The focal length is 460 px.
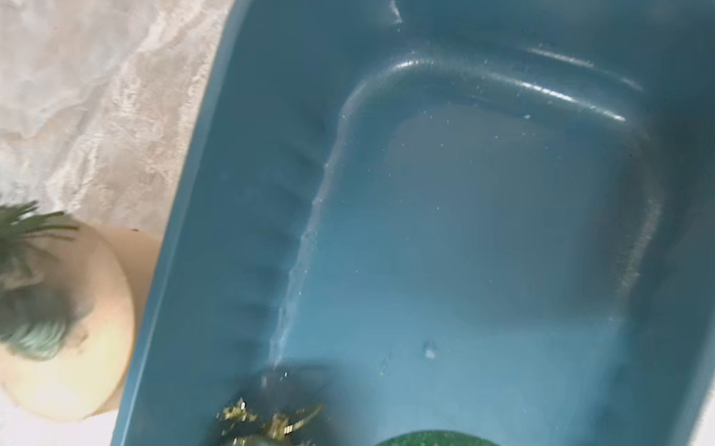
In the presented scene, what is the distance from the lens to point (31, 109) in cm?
30.5

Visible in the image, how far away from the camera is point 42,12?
0.309 metres

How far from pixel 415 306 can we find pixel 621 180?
0.317 feet

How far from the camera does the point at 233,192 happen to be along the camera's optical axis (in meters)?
0.178

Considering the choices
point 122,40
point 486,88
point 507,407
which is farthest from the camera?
point 122,40

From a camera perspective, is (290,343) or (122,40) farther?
(122,40)

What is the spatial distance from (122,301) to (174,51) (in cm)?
12.9

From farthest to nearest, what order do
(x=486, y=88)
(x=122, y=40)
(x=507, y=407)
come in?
1. (x=122, y=40)
2. (x=486, y=88)
3. (x=507, y=407)

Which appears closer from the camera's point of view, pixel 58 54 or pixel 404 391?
pixel 404 391

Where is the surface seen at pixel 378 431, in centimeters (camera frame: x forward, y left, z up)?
(19.7, -0.9, -8.7)

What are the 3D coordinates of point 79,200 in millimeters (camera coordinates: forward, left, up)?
(285, 146, 8)

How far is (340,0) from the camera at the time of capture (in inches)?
7.09

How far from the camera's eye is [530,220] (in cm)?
18.5

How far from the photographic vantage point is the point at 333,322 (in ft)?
0.686

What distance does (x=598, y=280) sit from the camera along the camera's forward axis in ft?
0.563

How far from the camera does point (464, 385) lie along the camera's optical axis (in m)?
0.186

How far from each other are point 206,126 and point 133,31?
147mm

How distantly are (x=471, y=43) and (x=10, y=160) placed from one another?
0.266 m

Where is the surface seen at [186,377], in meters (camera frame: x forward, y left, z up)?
(0.176, 0.061, -0.054)

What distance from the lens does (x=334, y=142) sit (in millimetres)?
213

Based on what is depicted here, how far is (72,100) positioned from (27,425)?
169mm

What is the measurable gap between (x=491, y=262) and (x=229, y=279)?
0.104 m
